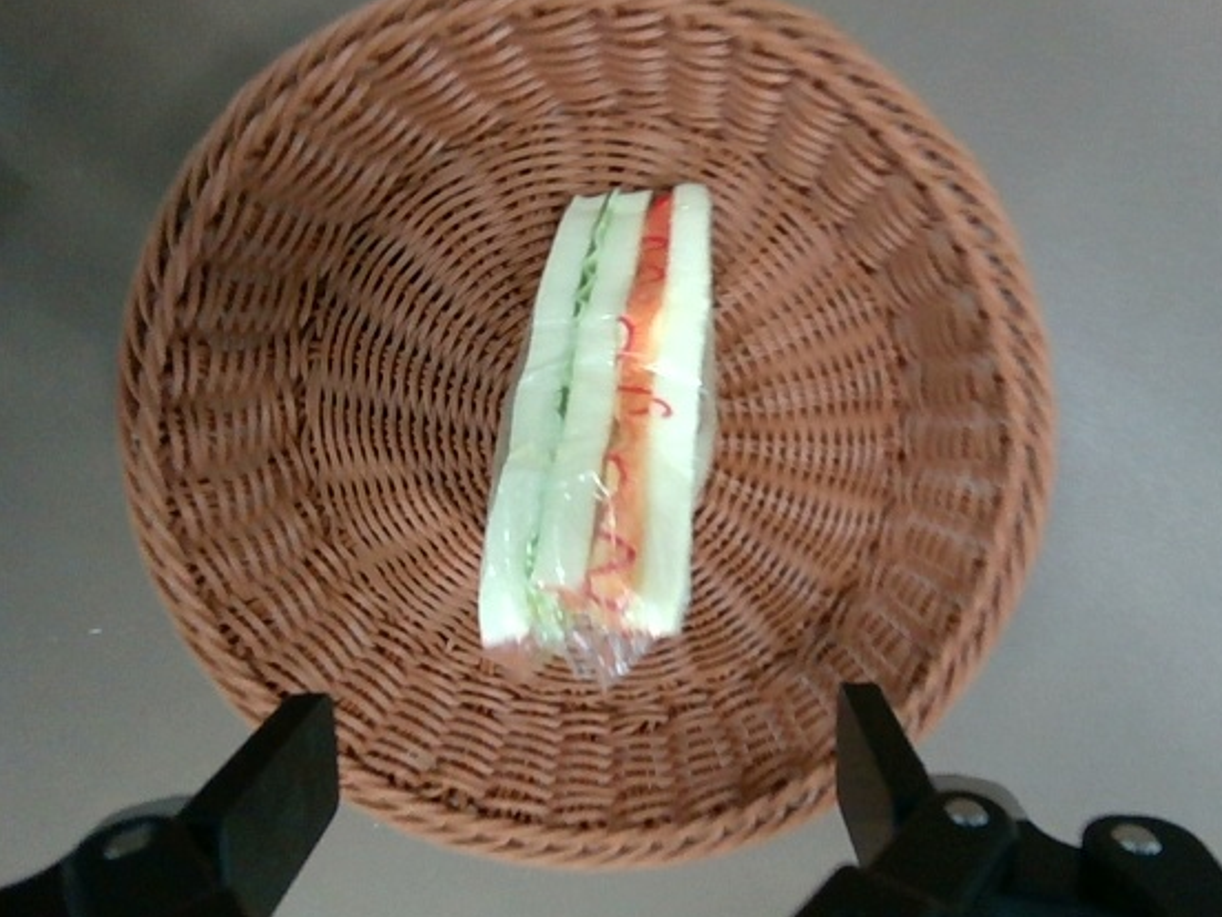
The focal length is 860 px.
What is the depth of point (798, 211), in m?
0.296
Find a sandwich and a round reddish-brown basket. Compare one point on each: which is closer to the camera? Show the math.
Sandwich: at (607, 424), depth ≈ 22.4 cm
Round reddish-brown basket: at (264, 266), depth ≈ 27.8 cm
Compare the depths: 22.4 < 27.8
Answer: sandwich
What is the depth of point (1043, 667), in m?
0.349
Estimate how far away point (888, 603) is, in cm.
30.7
